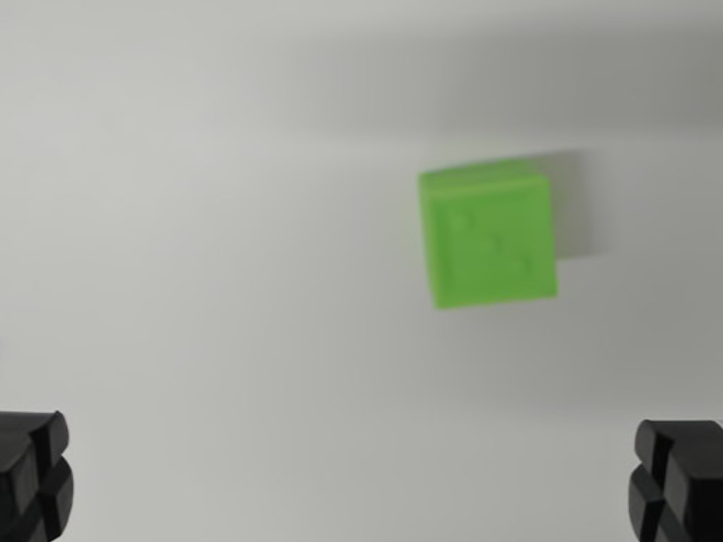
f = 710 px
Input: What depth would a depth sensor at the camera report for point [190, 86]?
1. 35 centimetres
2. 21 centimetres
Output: 1.
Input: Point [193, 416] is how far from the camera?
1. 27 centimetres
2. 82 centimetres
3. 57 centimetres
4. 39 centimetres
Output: 4.
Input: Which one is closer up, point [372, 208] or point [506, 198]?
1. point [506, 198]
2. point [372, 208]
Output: 1.
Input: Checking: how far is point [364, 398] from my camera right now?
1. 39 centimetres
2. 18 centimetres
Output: 1.
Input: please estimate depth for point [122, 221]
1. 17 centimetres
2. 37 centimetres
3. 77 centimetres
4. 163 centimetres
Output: 2.
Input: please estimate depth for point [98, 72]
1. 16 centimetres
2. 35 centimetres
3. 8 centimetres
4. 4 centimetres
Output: 2.
